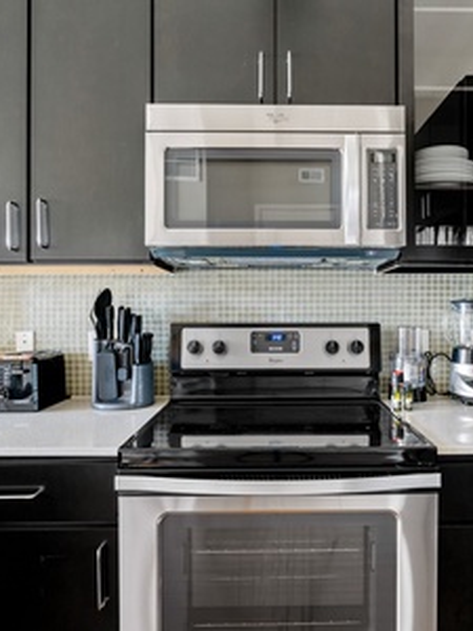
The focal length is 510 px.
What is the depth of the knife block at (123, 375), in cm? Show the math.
Endpoints: (140, 334), (140, 408)
Real size ~ 23.6 cm
Apparent size = 408 - 334 = 74 px
Depth = focal length * real size / apparent size = 510 * 23.6 / 74 = 162.6 cm
